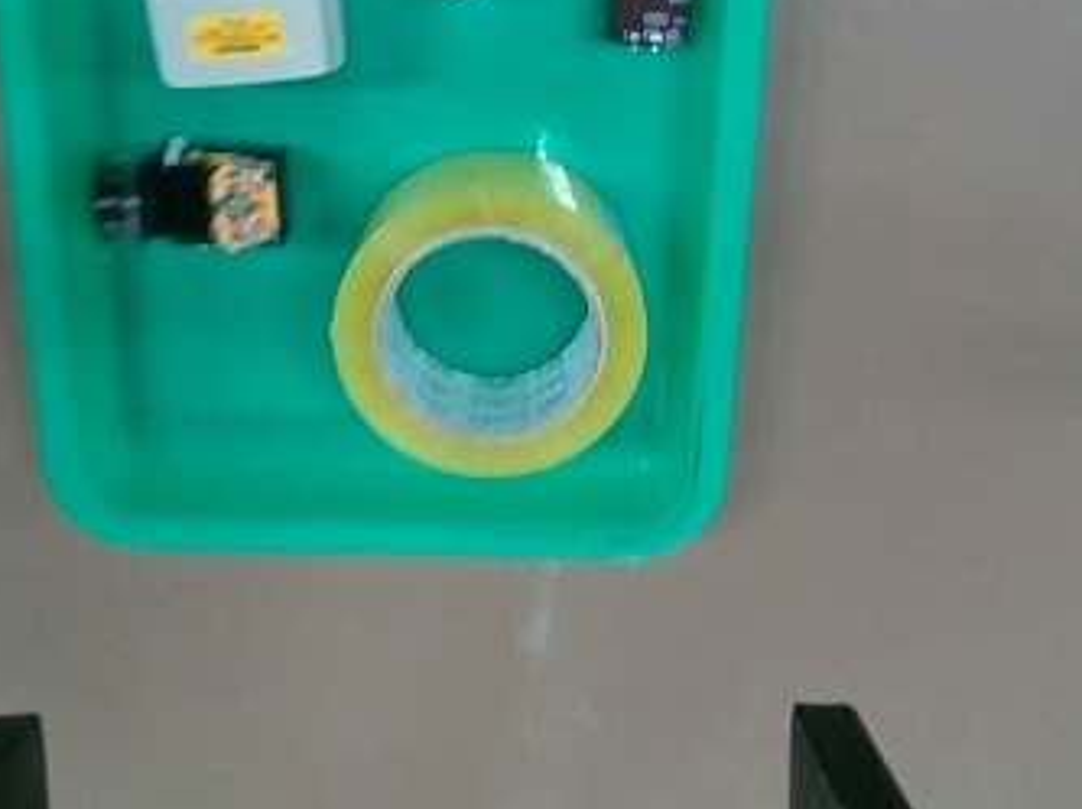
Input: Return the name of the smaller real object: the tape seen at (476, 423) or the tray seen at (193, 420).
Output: tape
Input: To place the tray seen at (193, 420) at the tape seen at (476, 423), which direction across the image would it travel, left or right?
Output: right
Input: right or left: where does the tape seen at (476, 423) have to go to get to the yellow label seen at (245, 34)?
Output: left
